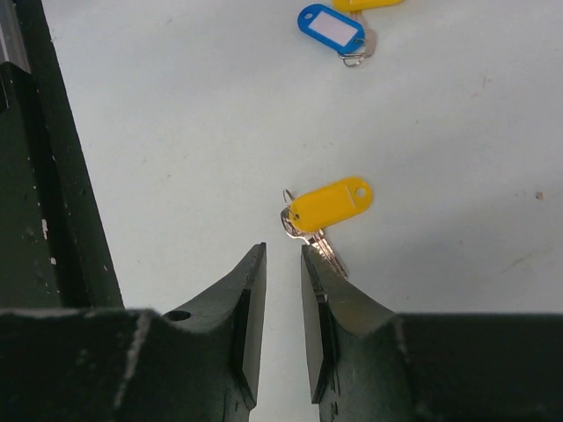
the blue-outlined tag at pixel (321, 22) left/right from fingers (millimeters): 24 right
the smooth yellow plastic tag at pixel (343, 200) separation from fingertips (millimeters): 64
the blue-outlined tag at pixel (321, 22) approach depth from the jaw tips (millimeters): 152
